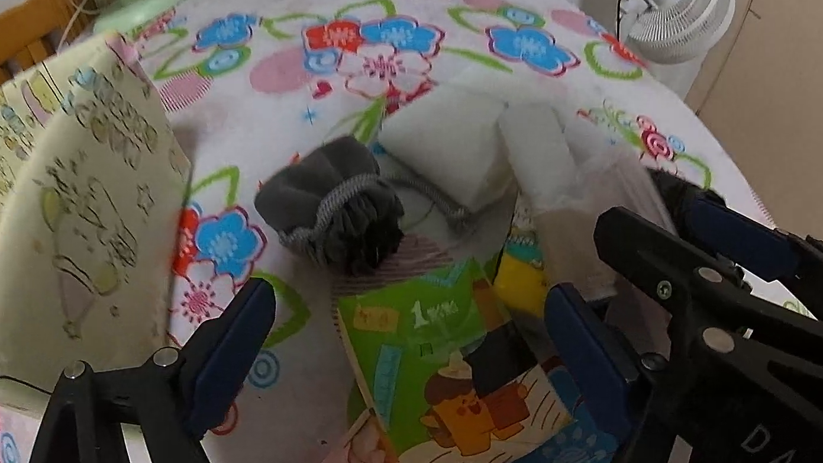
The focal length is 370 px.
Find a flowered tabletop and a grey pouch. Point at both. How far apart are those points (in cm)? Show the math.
Flowered tabletop: pixel (286, 100), depth ≈ 23.0 cm
Grey pouch: pixel (341, 212), depth ≈ 12.9 cm
Difference across the image ≈ 8.7 cm
Depth difference = 23.0 - 12.9 = 10.1 cm
Total distance = sqrt(difference across the image^2 + depth difference^2) = sqrt(8.7^2 + 10.1^2) = 13.3 cm
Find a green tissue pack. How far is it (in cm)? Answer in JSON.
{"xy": [452, 365], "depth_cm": 9.8}
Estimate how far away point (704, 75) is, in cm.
87.9
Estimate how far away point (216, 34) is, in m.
0.304
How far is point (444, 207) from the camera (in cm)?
17.6
